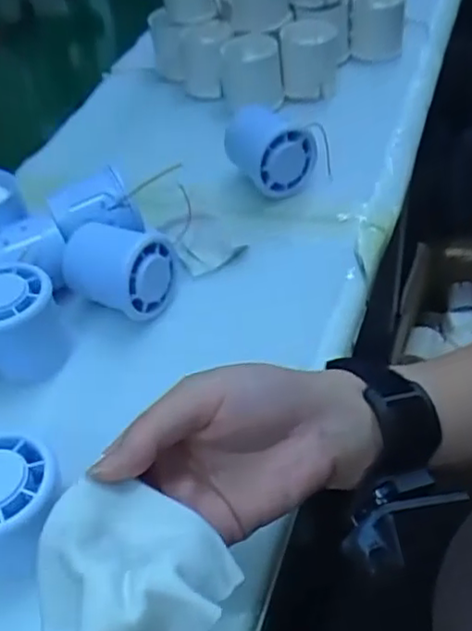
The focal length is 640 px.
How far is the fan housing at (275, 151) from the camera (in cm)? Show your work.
Edges: (225, 129), (309, 175)
Real span: about 7.6 cm
Span in pixels = sqrt((309 - 225)^2 + (175 - 129)^2) = 96 px
Depth = focal length * real span / span in pixels = 640 * 7.6 / 96 = 50.7 cm
